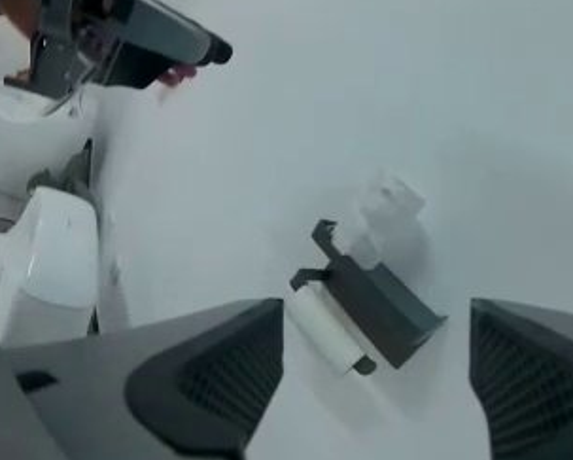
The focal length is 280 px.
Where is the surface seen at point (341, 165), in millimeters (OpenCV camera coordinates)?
(83, -99, 435)

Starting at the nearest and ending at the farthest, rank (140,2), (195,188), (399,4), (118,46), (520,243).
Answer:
(140,2) → (118,46) → (520,243) → (399,4) → (195,188)

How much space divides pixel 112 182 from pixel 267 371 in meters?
1.544

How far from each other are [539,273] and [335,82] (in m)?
0.444

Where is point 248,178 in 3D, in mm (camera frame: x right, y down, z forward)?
(-79, -102, 596)

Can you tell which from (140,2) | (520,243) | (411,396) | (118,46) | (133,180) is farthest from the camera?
(133,180)

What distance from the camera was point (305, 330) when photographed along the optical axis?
32.3cm

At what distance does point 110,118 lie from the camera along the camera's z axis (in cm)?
184.6

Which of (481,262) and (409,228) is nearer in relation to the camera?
(481,262)

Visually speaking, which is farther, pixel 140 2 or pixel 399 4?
pixel 399 4

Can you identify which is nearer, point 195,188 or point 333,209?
point 333,209

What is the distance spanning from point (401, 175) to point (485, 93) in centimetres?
16.3

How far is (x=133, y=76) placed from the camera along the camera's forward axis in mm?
233

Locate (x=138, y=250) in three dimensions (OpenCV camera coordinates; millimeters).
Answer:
(-480, 80, 960)

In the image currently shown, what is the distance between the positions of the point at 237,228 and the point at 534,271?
508 mm

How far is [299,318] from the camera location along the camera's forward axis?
0.330 metres

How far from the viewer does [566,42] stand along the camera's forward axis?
19.8 cm

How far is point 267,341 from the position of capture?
0.100 metres

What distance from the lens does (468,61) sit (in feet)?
0.980

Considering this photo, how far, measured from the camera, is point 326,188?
1.479 feet

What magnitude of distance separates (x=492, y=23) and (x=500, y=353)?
1.508 ft

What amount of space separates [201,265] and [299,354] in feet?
1.045

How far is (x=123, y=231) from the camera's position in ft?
3.627
